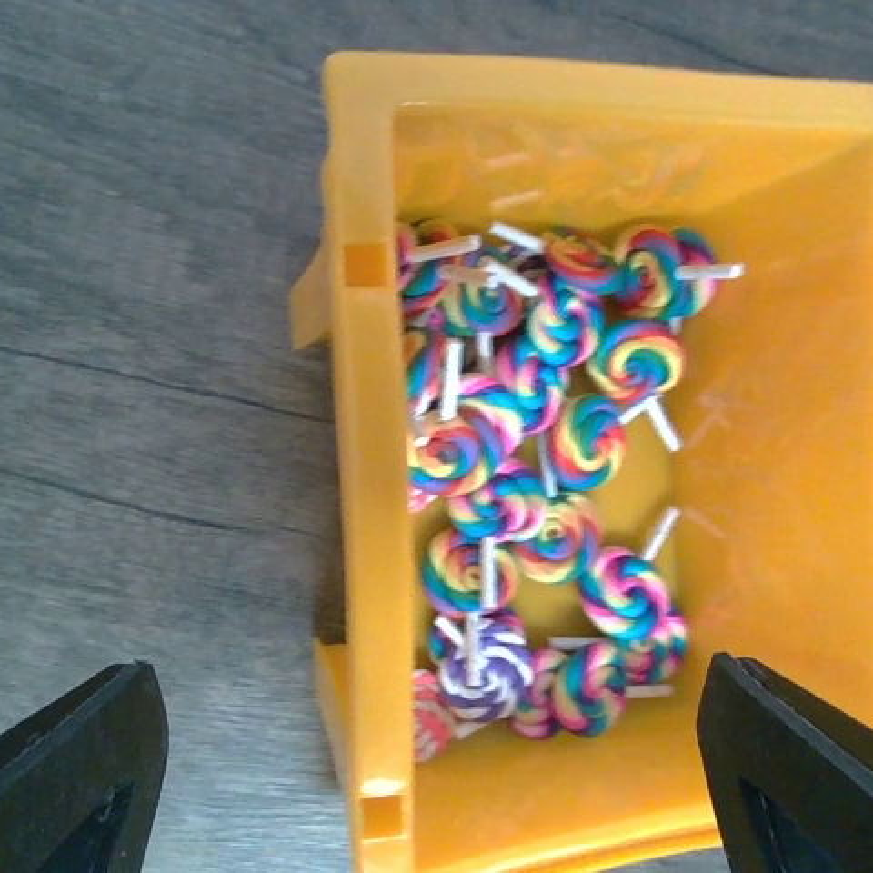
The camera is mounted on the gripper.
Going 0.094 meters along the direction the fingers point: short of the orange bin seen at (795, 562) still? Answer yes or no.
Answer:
no
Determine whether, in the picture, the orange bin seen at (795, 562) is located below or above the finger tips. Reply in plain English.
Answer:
The orange bin seen at (795, 562) appears above the finger tips in the picture.
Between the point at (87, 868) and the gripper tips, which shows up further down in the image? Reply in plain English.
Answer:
The point at (87, 868) is further down in the image.
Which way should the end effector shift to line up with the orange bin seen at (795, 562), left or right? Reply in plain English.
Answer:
right
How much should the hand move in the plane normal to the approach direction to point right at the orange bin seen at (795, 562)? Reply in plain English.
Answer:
You'd move 0.087 meters right and 0.025 meters down.
